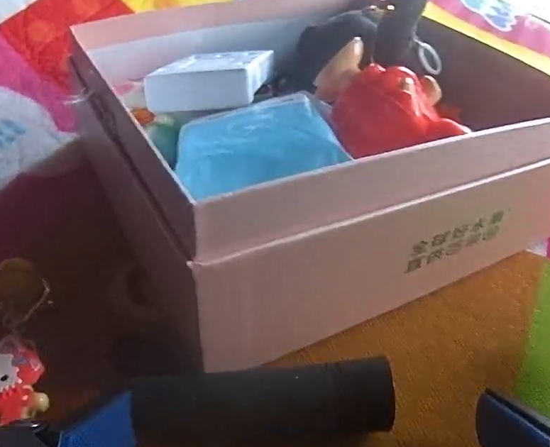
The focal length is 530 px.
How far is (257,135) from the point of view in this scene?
0.606 ft

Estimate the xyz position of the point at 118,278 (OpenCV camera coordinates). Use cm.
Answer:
(-6.1, 2.1, 20.1)

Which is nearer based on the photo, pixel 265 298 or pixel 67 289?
pixel 265 298

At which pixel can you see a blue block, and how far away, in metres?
(254, 148), 0.177 metres

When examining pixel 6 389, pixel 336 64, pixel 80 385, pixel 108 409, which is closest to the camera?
pixel 108 409

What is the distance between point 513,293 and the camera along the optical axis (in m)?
0.201

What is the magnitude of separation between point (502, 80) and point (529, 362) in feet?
0.492

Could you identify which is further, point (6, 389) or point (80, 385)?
point (80, 385)

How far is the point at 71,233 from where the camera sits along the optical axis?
224mm

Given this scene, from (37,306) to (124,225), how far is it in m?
0.051

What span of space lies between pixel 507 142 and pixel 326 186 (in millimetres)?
75

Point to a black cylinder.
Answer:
(262,400)

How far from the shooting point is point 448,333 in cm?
18.5

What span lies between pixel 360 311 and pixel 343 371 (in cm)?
3.6

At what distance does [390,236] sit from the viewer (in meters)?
0.164

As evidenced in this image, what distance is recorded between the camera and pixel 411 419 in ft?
0.507

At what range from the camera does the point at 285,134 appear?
18.3 centimetres

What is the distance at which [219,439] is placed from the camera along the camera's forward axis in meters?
0.143

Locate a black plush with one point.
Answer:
[375,29]

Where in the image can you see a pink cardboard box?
[375, 248]

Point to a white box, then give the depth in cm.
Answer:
[208, 77], 22.7 cm

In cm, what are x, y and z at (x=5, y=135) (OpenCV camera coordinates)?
(-16.7, -5.7, 29.6)
